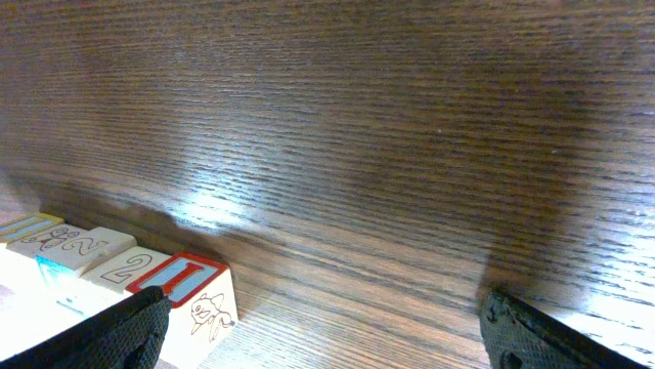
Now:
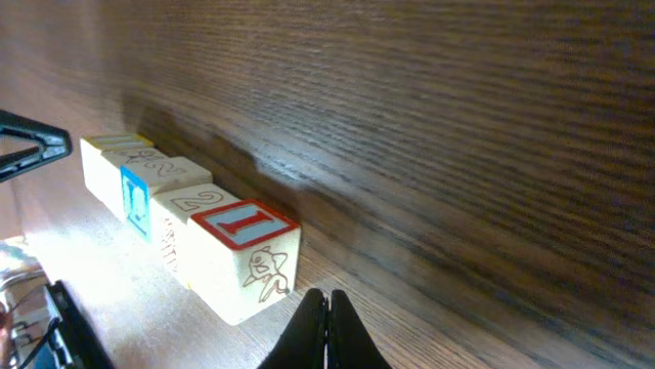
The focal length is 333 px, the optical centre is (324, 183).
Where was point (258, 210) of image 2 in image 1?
[188, 262]
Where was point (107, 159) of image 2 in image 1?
[17, 251]
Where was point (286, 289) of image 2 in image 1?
[231, 322]
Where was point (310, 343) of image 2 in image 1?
on the gripper
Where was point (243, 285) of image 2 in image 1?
[191, 333]
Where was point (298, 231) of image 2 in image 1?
[228, 271]
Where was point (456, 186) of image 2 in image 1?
[335, 212]
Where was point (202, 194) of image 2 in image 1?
[130, 260]
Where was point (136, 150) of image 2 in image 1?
[46, 231]
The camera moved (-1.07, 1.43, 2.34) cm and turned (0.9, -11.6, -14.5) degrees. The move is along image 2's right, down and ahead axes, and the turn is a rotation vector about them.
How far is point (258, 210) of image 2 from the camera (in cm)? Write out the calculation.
Match in image 1: (188, 262)
Lens distortion: small
With the camera's turn undone = (188, 262) rotated by (-0.9, 11.6, 14.5) degrees = (246, 236)
Disparity in y = 236 - 210 = 26 px
Pixels from centre = 236 - 183 = 53 px
Depth = (focal length * move down - pixels from centre * move ahead) / disparity = (333 * 1.43 - 53 * 2.34) / 26 = (476.19 - 124.02) / 26 = 352.17 / 26 = 13.5 cm
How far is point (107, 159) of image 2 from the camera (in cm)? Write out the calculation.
Match in image 1: (17, 251)
Lens distortion: small
With the camera's turn undone = (17, 251) rotated by (-0.9, 11.6, 14.5) degrees = (116, 186)
Disparity in y = 186 - 159 = 27 px
Pixels from centre = 186 - 183 = 3 px
Depth = (focal length * move down - pixels from centre * move ahead) / disparity = (333 * 1.43 - 3 * 2.34) / 27 = (476.19 - 7.02) / 27 = 469.17 / 27 = 17.4 cm
